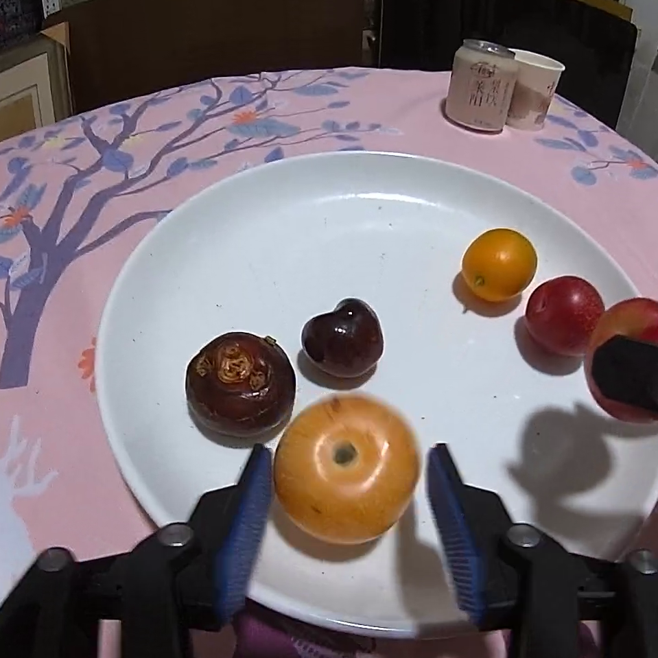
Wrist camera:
Q1. Turn the image upside down: which of the dark cherry at column 343, row 337 or the yellow-orange fruit at column 346, row 478 would now appear lower?
A1. The dark cherry.

Q2. If you swept your gaze across the photo from one side edge to the other, which edge, left or right, should you start from to reach the red plum as early as possible?
A2. Right.

Q3. Which way should the wrist shift in the image, right or left, to go from hovering above the brown chestnut-like fruit at column 240, row 382 to hovering above the yellow-orange fruit at column 346, row 478?
A3. Right.

Q4. If a sheet slid horizontally across the camera's lens and covered the red plum before the brown chestnut-like fruit at column 240, row 382, which side did it come in from, right or left?
A4. Right.

